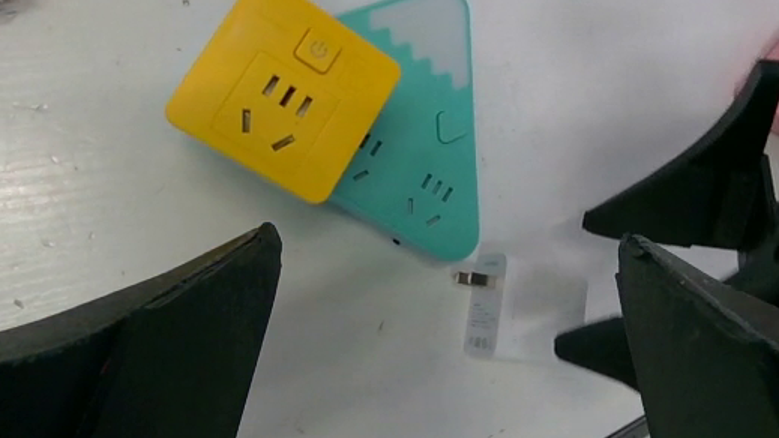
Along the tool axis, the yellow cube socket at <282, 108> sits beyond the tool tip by 6 centimeters.
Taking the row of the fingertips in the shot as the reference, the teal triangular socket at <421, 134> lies above it.
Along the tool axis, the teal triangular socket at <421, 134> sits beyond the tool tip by 11 centimeters.
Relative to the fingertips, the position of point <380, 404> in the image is lower.
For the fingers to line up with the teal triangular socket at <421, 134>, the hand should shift 2 centimeters to the left.
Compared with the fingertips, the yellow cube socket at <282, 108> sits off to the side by 6 centimeters to the left.
